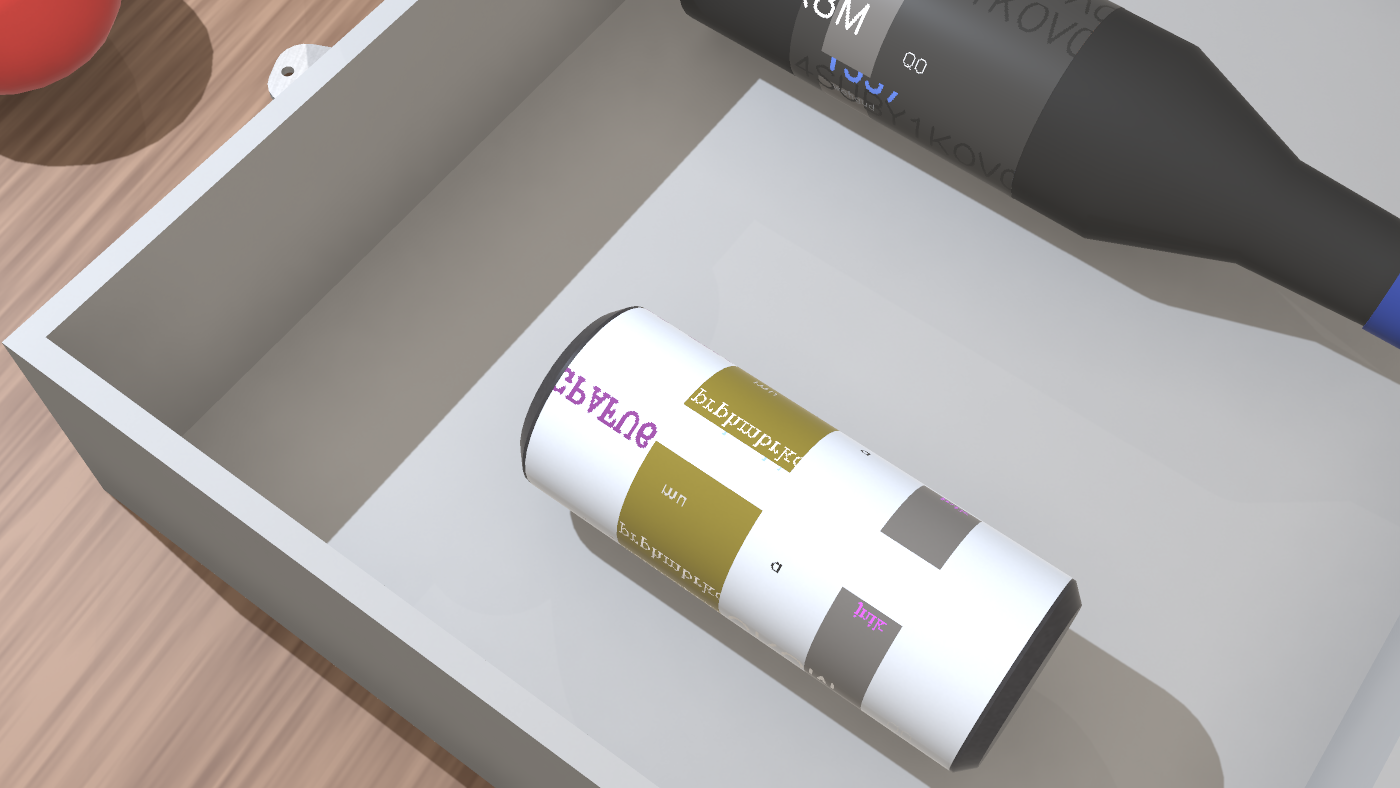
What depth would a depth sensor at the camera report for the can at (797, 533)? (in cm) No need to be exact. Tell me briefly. Somewhere near 37 centimeters.
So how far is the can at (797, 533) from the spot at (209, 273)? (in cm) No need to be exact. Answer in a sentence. It's about 16 centimeters.
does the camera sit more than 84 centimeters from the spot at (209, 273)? nope
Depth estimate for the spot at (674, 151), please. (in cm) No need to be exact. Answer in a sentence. It's 48 centimeters away.
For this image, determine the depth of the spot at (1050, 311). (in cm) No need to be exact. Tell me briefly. Looks like 46 centimeters.
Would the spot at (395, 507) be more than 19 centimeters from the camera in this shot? yep
